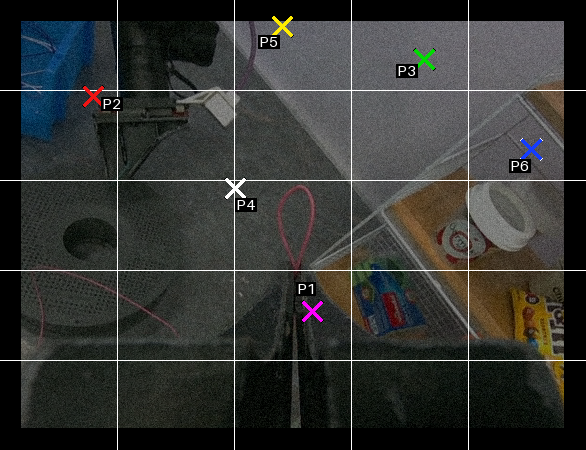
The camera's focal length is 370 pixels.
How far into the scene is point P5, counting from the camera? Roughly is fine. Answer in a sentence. It's about 78 cm away.
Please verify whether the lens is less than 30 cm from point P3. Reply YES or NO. NO
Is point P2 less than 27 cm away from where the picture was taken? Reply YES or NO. NO
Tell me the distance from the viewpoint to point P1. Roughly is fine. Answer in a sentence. That's 10 cm.
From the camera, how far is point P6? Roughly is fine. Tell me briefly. 56 cm or so.
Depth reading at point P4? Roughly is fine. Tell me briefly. 63 cm from the camera.
